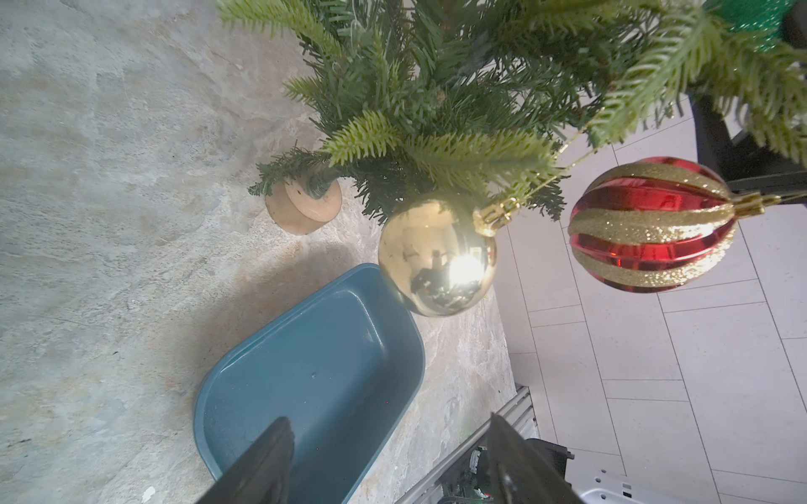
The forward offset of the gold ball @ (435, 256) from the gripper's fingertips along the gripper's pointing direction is 47mm.
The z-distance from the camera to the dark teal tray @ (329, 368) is 336mm.
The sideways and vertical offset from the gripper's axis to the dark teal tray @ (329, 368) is 75mm to the left and 167mm down.
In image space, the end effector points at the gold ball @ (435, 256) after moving up.
